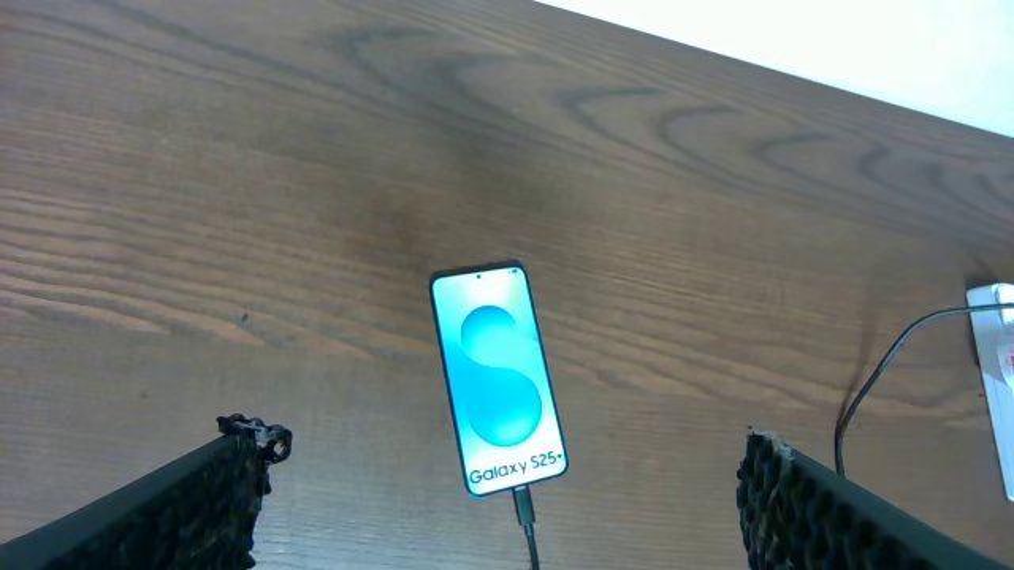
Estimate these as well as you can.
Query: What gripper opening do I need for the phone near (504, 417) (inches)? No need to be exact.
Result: ~3 in
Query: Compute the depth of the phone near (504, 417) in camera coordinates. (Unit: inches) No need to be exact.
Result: ~15 in
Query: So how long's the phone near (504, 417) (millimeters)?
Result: ~160 mm
